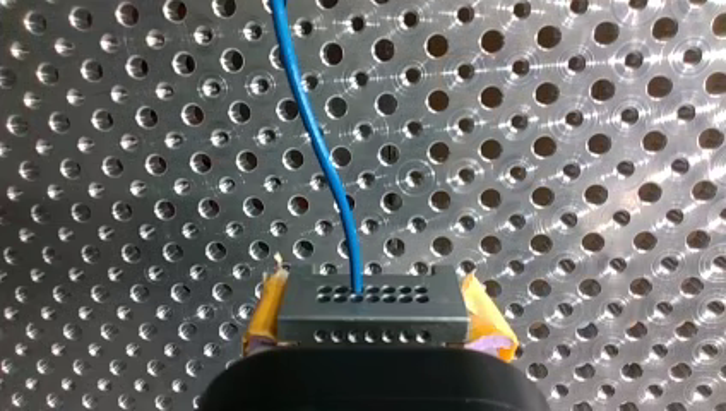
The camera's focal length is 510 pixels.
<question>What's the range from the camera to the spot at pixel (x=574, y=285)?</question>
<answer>about 8.5 inches</answer>
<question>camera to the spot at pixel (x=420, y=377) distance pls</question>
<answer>about 3.1 inches</answer>
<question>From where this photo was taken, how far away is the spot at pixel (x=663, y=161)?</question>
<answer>about 7.8 inches</answer>
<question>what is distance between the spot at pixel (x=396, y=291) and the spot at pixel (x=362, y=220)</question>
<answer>about 4.0 inches</answer>
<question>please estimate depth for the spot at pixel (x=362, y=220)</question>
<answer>about 8.6 inches</answer>
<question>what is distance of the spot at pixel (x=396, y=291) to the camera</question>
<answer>about 4.7 inches</answer>
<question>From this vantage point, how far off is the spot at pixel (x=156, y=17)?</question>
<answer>about 8.0 inches</answer>
